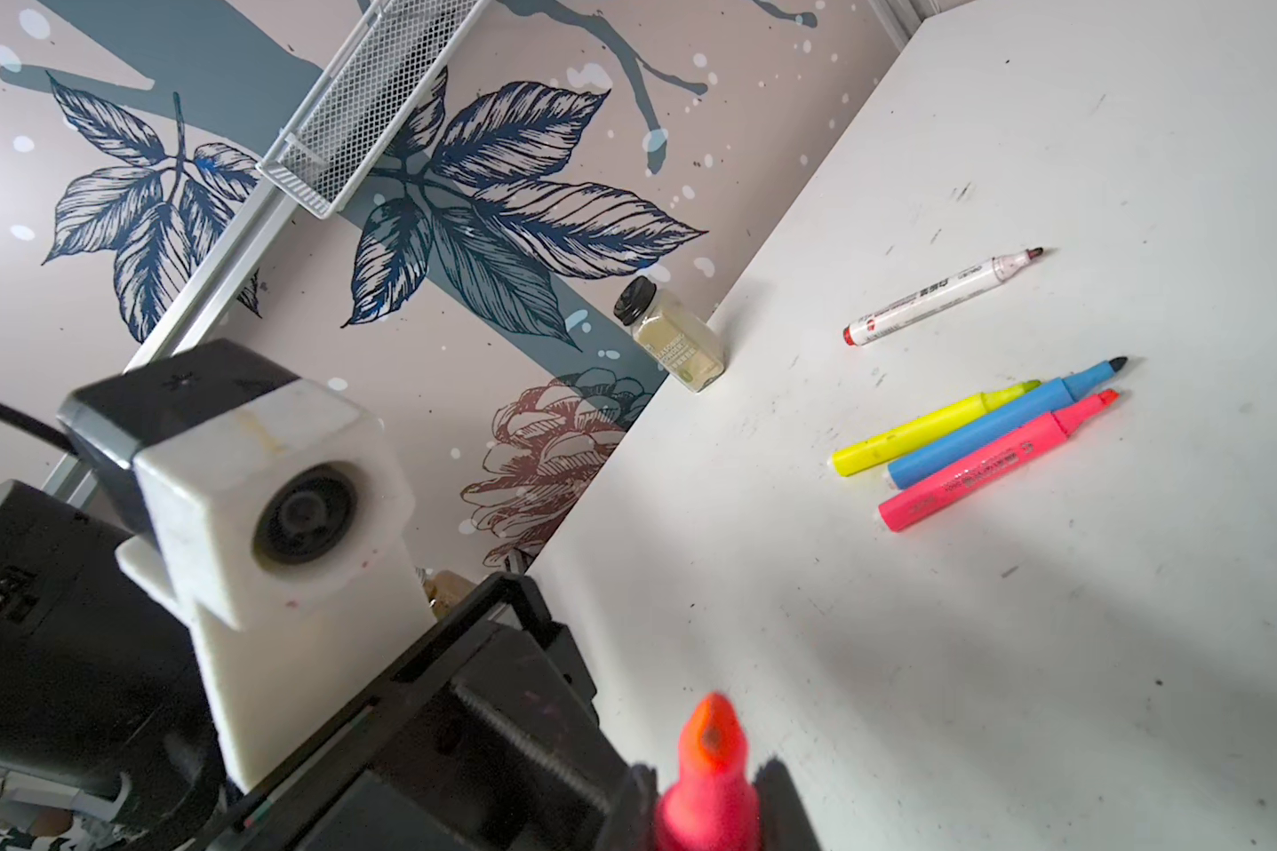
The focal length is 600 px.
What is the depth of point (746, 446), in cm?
46.9
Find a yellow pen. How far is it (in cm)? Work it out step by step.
Location: (943, 422)
Edges: (835, 467), (1040, 383)
Size in pixels = sqrt((1040 - 835)^2 + (467 - 383)^2) = 222 px
Physical size: about 11.7 cm
Depth = focal length * physical size / size in pixels = 600 * 11.7 / 222 = 31.6 cm
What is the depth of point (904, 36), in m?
0.678
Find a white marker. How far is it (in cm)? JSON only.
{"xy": [996, 270], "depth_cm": 35.3}
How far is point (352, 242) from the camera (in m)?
0.557
